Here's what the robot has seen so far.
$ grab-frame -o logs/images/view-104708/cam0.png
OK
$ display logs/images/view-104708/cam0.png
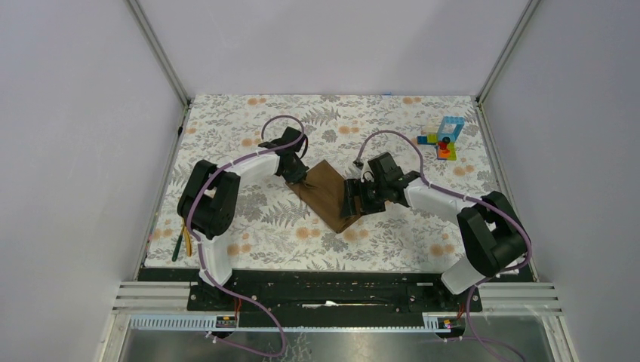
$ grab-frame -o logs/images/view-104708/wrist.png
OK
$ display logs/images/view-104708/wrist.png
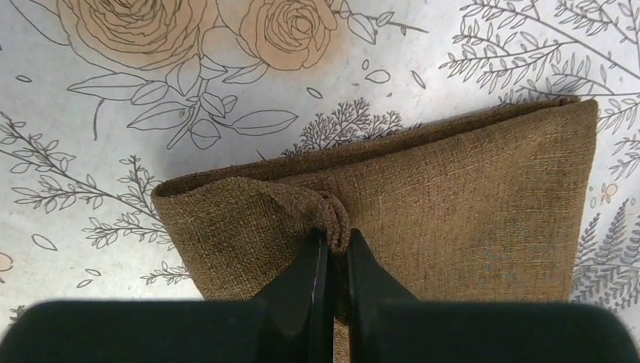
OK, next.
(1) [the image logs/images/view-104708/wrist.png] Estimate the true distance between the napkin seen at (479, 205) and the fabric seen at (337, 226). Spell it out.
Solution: seven centimetres
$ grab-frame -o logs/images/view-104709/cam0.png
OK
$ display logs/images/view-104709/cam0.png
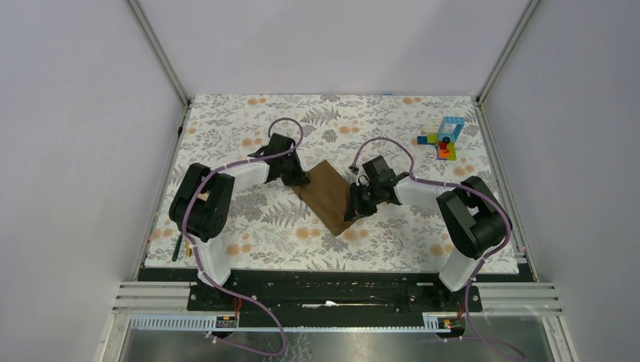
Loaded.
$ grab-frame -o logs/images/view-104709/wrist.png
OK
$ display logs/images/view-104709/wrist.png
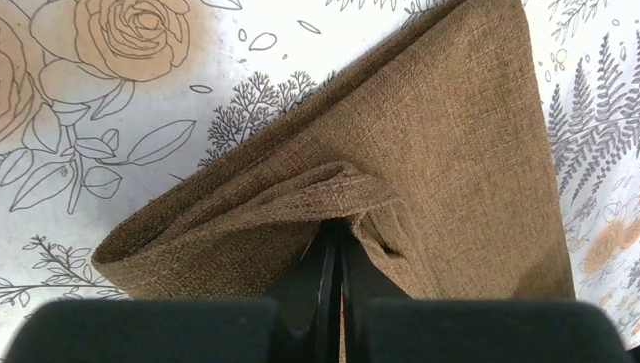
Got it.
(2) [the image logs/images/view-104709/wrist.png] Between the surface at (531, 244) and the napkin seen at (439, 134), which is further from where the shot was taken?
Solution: the surface at (531, 244)
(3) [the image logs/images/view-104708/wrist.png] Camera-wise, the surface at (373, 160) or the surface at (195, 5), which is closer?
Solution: the surface at (195, 5)
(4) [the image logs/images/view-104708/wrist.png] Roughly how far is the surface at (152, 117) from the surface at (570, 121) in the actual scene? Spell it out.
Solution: fifteen centimetres
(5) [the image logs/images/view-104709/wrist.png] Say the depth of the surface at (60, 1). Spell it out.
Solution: ten centimetres
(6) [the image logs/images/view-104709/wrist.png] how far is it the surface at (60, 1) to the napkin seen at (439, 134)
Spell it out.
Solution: twelve centimetres
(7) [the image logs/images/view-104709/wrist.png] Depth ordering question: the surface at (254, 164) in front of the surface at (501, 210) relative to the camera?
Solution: yes
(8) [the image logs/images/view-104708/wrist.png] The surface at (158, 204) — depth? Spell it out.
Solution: thirteen centimetres
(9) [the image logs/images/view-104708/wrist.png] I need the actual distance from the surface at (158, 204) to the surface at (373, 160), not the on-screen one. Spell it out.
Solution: seven centimetres
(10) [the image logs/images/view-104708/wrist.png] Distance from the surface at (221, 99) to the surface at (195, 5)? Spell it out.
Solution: three centimetres
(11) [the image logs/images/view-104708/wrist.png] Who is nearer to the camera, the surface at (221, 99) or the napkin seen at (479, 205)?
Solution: the surface at (221, 99)
